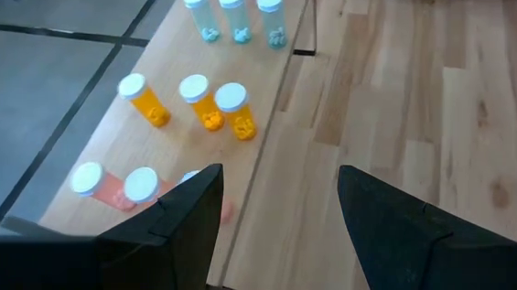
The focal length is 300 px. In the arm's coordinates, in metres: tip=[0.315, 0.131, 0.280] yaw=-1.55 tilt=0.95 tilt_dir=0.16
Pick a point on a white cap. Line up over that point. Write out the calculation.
White cap: at (231, 97)
Where the gripper would land: (316, 278)
Gap right in the picture ~ -0.051 m
Gap up in the picture ~ 0.115 m
Picture right, in the arm's axes = (cos(yaw), sin(yaw)) = (cos(-1.55), sin(-1.55)) = (0.021, -1.000)
Picture up, in the arm's axes = (-sin(yaw), cos(yaw)) = (1.000, 0.021)
Move = gap right * picture right + gap up * picture up = -0.051 * (0.021, -1.000) + 0.115 * (1.000, 0.021) = (0.114, 0.053) m
New position = tip + move = (0.315, 0.131) + (0.114, 0.053) = (0.429, 0.184) m
Distance to move = sqrt(0.114**2 + 0.053**2) = 0.126 m
Lined up already (within 0.02 m)? 0.126 >= 0.02, so no
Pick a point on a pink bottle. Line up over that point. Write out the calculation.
Pink bottle: at (95, 184)
Where the gripper would land: (316, 278)
Gap right in the picture ~ -0.157 m
Gap up in the picture ~ 0.045 m
Picture right, in the arm's axes = (cos(yaw), sin(yaw)) = (cos(-1.55), sin(-1.55)) = (0.021, -1.000)
Picture up, in the arm's axes = (-sin(yaw), cos(yaw)) = (1.000, 0.021)
Move = gap right * picture right + gap up * picture up = -0.157 * (0.021, -1.000) + 0.045 * (1.000, 0.021) = (0.042, 0.158) m
New position = tip + move = (0.315, 0.131) + (0.042, 0.158) = (0.357, 0.289) m
Distance to move = sqrt(0.042**2 + 0.158**2) = 0.163 m
Lined up already (within 0.02 m)? 0.163 >= 0.02, so no
